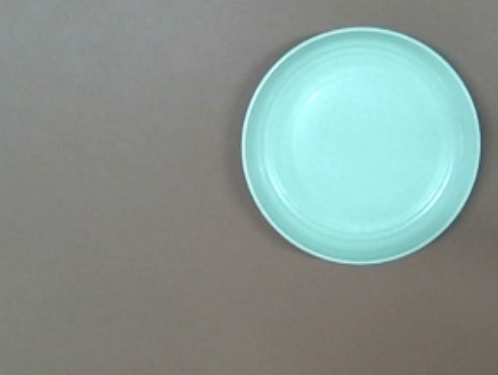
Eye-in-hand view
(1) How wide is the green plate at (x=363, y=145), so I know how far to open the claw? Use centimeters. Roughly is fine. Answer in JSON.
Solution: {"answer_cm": 20}
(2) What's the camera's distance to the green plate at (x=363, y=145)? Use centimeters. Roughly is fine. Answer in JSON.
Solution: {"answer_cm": 59}
